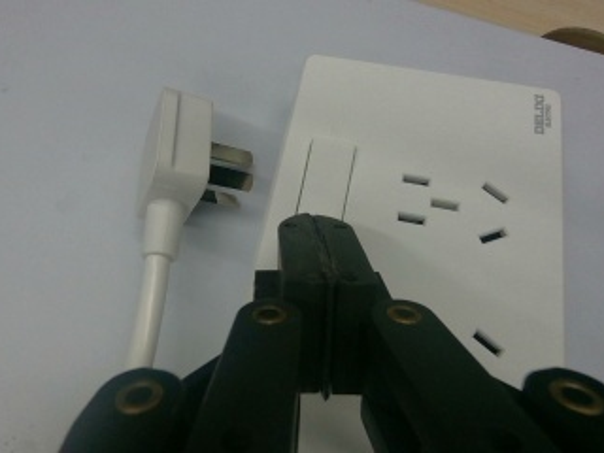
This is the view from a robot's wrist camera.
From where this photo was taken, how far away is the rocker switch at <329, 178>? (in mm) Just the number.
128
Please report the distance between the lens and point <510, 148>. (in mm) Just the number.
134
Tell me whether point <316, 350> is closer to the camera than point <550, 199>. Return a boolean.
True
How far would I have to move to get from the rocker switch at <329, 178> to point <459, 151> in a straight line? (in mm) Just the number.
42
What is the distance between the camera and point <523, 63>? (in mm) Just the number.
176
